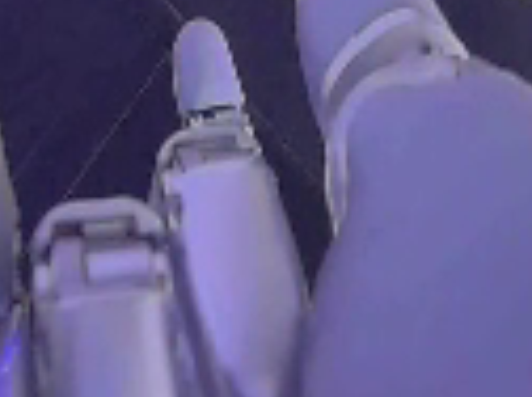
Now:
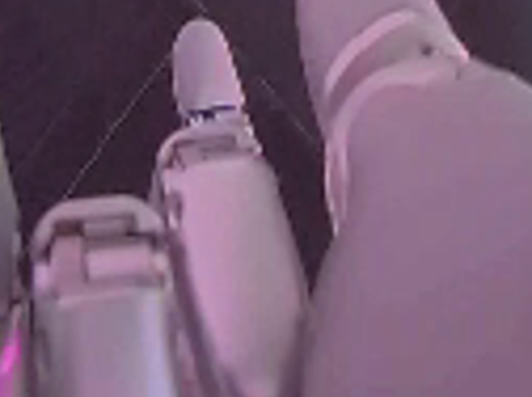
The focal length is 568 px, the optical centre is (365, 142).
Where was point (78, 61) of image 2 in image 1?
[62, 82]
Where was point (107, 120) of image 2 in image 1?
[92, 141]
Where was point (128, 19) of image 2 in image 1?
[113, 39]
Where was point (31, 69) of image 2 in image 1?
[15, 91]
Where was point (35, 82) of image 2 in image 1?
[20, 104]
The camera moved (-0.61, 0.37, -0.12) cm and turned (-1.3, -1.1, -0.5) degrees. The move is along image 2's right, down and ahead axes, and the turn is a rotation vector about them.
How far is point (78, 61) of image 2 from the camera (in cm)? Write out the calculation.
Match in image 1: (62, 82)
Lens distortion: too large to triangulate
Depth: about 79.9 cm
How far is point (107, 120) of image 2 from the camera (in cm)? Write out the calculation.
Match in image 1: (92, 141)
Lens distortion: too large to triangulate
Depth: about 82.5 cm
